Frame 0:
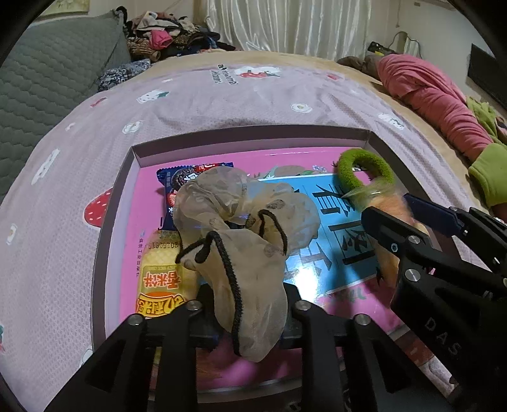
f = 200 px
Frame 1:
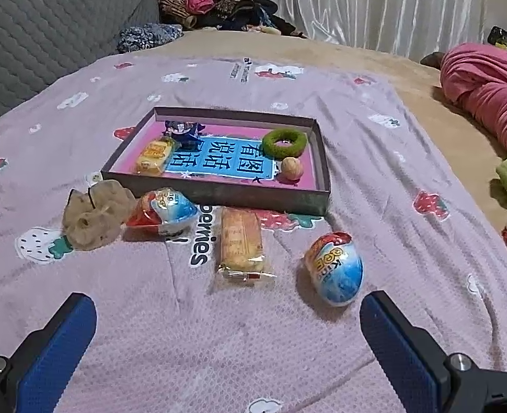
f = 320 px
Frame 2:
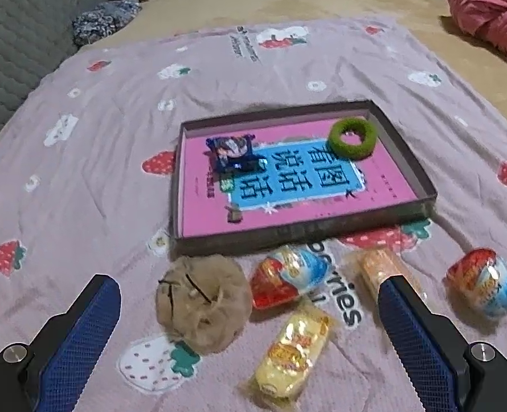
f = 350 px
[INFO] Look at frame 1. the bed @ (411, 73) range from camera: 119.0 cm
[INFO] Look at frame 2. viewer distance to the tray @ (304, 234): 38.0 cm
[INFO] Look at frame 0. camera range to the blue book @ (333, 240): 14.9 cm
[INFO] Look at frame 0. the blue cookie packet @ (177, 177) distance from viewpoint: 15.3 cm
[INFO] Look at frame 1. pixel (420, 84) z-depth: 103.6 cm
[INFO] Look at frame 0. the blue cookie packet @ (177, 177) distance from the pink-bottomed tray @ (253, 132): 10.0 cm
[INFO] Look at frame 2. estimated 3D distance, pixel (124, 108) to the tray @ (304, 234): 42.8 cm
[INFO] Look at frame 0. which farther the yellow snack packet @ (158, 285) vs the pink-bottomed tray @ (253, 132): the pink-bottomed tray
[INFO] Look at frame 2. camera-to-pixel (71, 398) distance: 7.4 cm
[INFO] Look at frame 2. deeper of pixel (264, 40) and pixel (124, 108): pixel (264, 40)
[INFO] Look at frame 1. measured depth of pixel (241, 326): 25.7 cm
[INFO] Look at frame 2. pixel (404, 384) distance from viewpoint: 24.8 cm
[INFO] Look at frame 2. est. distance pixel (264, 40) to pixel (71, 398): 87.6 cm
